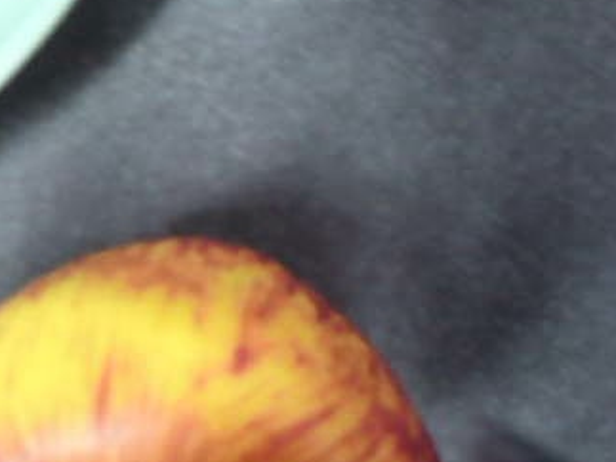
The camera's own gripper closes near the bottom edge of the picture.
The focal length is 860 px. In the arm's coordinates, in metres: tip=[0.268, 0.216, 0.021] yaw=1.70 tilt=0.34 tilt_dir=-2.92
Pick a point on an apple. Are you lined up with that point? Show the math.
Apple: at (161, 451)
Where the gripper would land: (191, 440)
Gap right in the image ≈ -0.002 m
Gap up in the image ≈ 0.011 m
Image right, in the arm's axes = (cos(yaw), sin(yaw)) = (cos(1.70), sin(1.70)) = (-0.129, 0.992)
Image up, in the arm's axes = (-sin(yaw), cos(yaw)) = (-0.992, -0.129)
Move = gap right × image right + gap up × image up = -0.002 × (-0.129, 0.992) + 0.011 × (-0.992, -0.129) = (-0.011, -0.003) m
Goal = tip + move = (0.268, 0.216) + (-0.011, -0.003) = (0.257, 0.213) m
Distance to move = √((-0.011)² + (-0.003)²) = 0.011 m
Lined up (within 0.02 m)? 0.011 < 0.02, so yes
